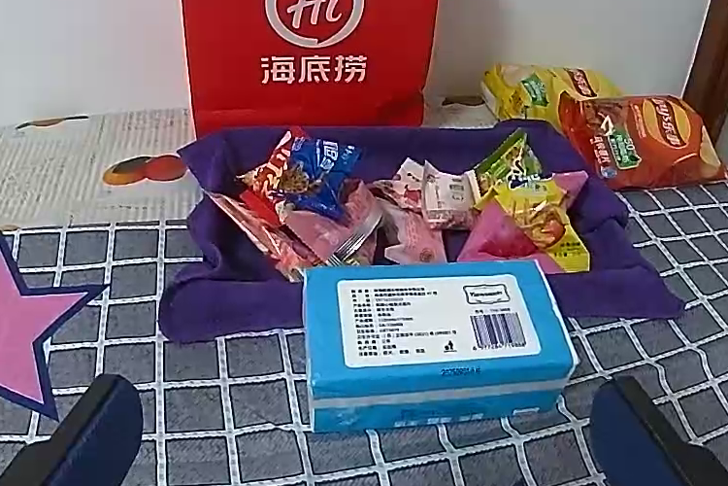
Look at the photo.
To bring the blue box near x=436, y=340 to the grey checked cloth near x=717, y=282, is the motion to the right or to the left in the image?
right
Getting the purple cloth near x=222, y=301 to the blue box near x=436, y=340 means moving it which way on screen, right or left?
right
Does the blue box near x=436, y=340 span more than 5 inches in width?
nope
